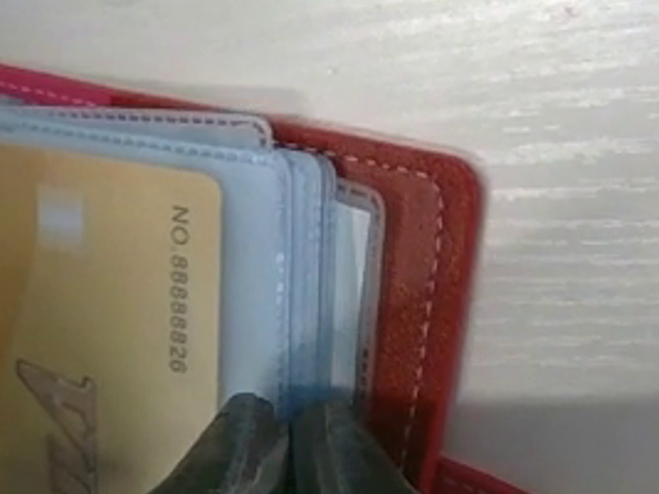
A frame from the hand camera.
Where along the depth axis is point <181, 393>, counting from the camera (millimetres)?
Around 159 millimetres.
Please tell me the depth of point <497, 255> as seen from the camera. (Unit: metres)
About 0.139 metres.
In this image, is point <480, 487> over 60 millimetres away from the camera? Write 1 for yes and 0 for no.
1
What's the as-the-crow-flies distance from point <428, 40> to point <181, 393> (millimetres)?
That's roughly 63 millimetres.
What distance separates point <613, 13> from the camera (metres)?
0.126 metres from the camera.
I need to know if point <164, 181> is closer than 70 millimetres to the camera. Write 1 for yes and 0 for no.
0
